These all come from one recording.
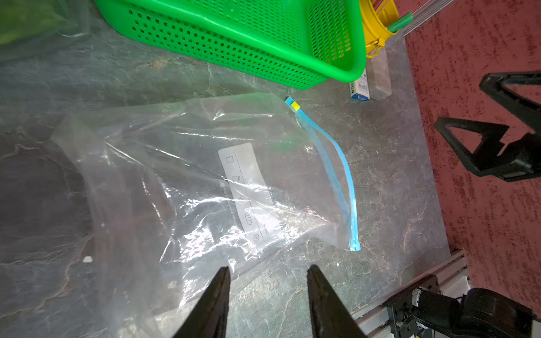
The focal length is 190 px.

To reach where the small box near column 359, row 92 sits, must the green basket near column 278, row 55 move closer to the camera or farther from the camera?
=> Farther
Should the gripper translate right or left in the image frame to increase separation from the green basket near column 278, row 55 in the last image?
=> Left
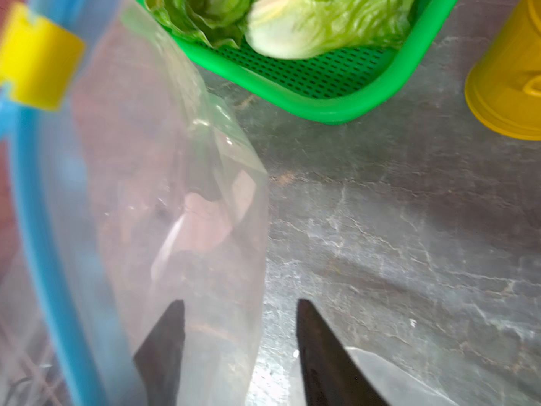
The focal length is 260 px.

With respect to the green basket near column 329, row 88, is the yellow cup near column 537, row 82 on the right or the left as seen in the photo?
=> Right
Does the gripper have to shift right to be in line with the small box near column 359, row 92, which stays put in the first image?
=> Yes
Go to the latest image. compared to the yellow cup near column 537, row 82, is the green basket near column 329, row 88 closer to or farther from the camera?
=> Farther
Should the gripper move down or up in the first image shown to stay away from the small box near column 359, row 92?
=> Down
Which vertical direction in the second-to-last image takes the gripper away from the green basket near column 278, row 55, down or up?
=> Down
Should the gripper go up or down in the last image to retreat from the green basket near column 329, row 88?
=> Down
